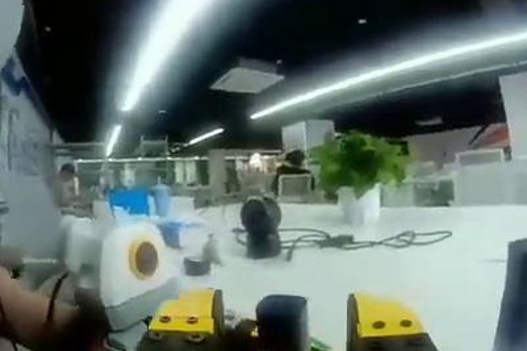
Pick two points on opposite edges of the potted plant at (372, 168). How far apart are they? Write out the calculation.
True size ≈ 28.5 cm
Endpoints: (328, 192), (403, 153)
Size in pixels = √((403 - 328)² + (192 - 153)²) = 85 px
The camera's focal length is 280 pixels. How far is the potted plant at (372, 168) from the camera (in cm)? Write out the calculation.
Depth = focal length · true size / size in pixels = 280 · 28.5 / 85 = 93.9 cm
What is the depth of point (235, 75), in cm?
385.3
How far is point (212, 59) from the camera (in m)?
3.495
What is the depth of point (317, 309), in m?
0.337
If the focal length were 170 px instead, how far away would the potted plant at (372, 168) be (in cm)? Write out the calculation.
Depth = focal length · true size / size in pixels = 170 · 28.5 / 85 = 57.0 cm
